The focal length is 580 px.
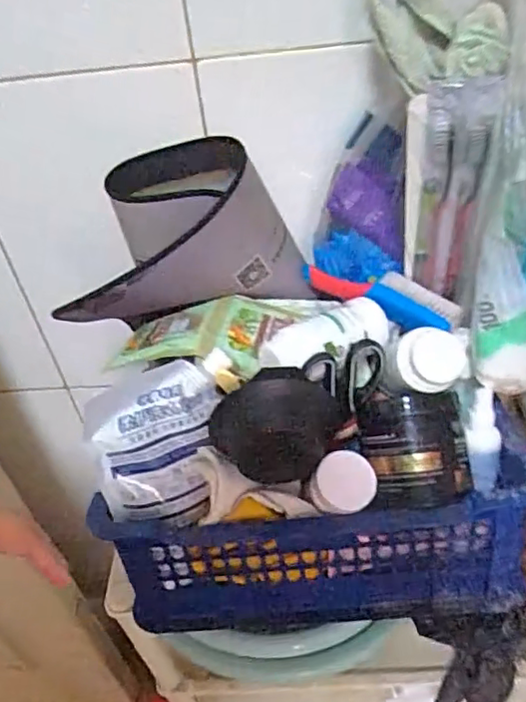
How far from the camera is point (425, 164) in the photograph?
18.01 inches

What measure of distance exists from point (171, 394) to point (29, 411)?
42.1cm

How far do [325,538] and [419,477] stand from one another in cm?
9.4

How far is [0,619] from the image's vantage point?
35.78 inches

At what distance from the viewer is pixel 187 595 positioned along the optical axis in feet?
1.704

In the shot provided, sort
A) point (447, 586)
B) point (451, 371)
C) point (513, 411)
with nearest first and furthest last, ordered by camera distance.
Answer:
1. point (451, 371)
2. point (447, 586)
3. point (513, 411)

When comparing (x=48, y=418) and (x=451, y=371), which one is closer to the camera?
(x=451, y=371)

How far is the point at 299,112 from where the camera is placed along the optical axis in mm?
612

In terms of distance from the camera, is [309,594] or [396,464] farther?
[309,594]

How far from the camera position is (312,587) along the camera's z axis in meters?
0.519

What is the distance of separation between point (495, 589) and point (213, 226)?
402 mm

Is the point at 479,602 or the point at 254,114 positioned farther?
the point at 254,114

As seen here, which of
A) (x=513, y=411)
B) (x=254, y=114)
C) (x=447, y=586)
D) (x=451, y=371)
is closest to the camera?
(x=451, y=371)

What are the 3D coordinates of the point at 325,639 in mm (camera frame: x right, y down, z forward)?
(63, 288, 584)

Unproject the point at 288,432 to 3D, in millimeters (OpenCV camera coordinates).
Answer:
(22, 68, 482)

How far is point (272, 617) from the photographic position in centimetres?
53.4

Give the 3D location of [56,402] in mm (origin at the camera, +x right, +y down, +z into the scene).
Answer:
(-291, 73, 815)

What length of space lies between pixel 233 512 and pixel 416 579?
6.87 inches

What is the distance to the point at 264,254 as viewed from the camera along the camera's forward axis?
0.541 m

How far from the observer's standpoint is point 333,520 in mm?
481

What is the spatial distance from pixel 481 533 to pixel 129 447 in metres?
0.299

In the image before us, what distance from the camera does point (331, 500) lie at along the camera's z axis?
48.1cm

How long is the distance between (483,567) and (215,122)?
510mm
